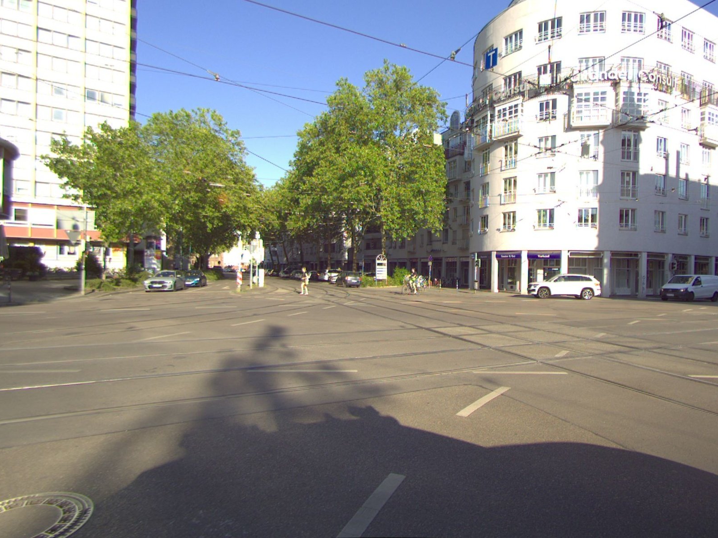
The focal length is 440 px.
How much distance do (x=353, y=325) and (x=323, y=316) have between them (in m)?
1.81

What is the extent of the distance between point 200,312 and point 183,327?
11.8 feet

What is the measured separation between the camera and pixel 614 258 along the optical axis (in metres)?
36.1

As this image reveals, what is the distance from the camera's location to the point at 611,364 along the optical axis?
6.85 metres

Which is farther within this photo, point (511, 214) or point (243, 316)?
point (511, 214)

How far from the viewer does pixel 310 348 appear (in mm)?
8143

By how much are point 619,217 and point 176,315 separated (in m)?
31.9

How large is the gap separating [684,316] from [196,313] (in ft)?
52.3

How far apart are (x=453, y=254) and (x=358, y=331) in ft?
168

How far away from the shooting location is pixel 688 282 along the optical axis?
2913 cm

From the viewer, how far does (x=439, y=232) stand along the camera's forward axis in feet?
187

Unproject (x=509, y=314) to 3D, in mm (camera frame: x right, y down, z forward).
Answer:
(4857, 1429, 13987)

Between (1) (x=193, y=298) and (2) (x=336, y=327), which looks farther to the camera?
(1) (x=193, y=298)

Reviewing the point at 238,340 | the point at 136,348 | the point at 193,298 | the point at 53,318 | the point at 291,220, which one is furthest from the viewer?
the point at 291,220

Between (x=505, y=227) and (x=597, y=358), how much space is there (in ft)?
99.9

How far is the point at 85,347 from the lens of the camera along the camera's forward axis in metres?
7.85

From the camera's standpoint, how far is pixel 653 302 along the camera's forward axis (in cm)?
2025

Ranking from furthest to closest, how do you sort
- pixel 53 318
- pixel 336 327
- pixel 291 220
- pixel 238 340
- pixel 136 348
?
pixel 291 220
pixel 53 318
pixel 336 327
pixel 238 340
pixel 136 348

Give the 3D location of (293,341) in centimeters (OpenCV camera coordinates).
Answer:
(-129, 139, 887)

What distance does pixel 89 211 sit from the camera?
25170 mm

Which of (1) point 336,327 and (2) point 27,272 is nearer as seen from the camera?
(1) point 336,327

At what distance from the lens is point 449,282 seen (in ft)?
141

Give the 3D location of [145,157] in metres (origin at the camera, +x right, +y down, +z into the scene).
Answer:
(-14.39, -7.28, 31.00)
